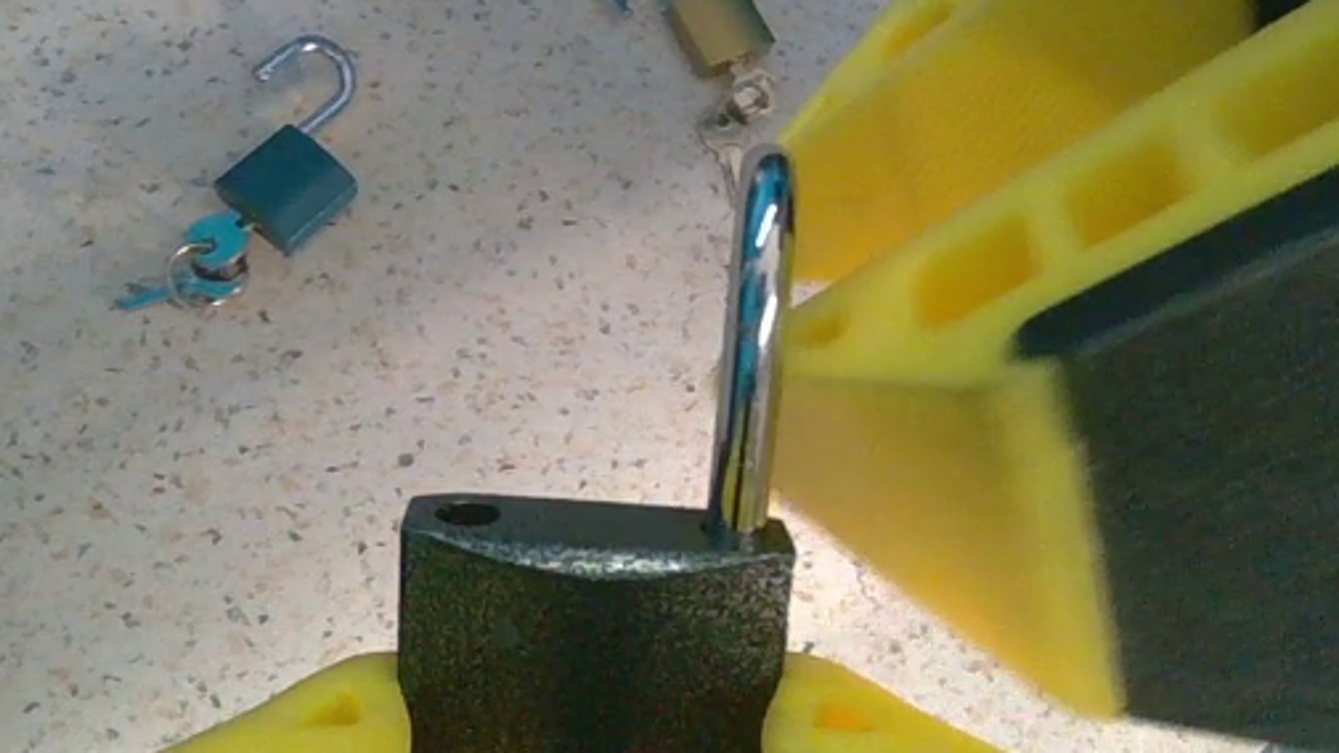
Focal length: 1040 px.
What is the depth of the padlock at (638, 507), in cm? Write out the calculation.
True size ≈ 2.9 cm
Edges: (409, 507), (767, 507)
Size in pixels = 767 − 409 = 358 px
Depth = focal length × true size / size in pixels = 1040 × 2.9 / 358 = 8.4 cm
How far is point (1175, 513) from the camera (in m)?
0.065
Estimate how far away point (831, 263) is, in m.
0.129
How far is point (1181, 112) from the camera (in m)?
0.071
